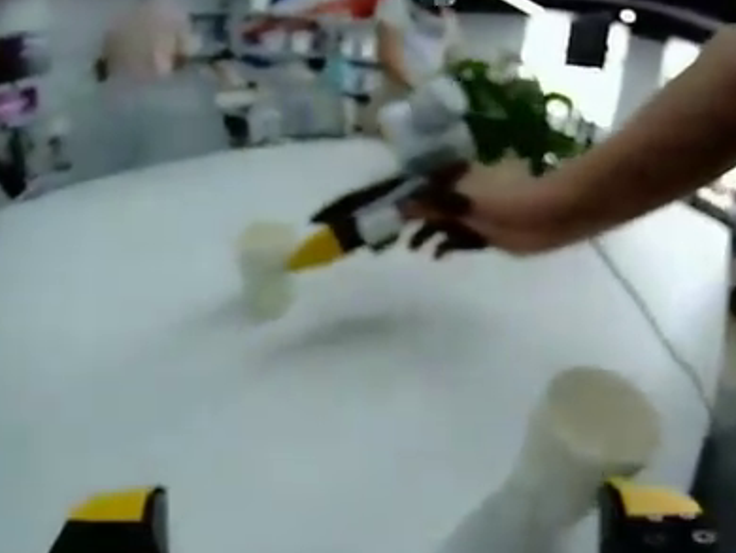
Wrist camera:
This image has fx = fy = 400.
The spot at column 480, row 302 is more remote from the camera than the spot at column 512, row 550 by 263 millimeters.
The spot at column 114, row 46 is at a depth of 1635 millimeters.
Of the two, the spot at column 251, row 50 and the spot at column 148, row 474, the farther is the spot at column 251, row 50.
